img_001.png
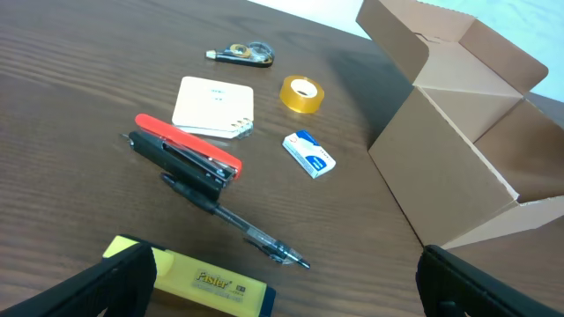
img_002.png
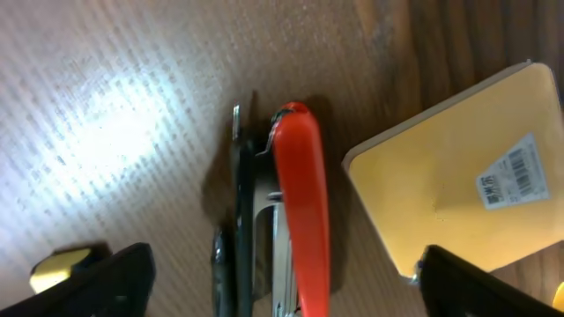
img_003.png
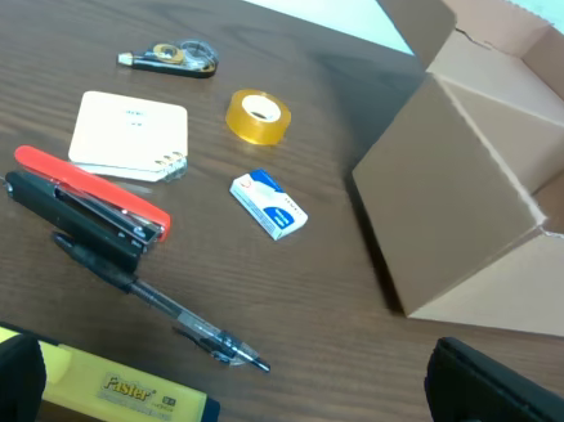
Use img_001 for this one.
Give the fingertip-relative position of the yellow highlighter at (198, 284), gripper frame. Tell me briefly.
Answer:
Go 0.056 m to the left, 0.086 m down and 0.062 m forward.
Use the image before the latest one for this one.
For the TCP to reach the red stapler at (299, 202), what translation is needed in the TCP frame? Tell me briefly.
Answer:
0.006 m to the right, 0.013 m up and 0.014 m forward from the fingertips.
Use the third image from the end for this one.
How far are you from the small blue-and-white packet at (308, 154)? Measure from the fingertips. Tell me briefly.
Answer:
0.207 m away.
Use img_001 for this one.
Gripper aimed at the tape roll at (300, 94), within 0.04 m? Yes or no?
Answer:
Yes.
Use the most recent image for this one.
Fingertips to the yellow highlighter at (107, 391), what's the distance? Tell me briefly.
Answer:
Distance is 0.120 m.
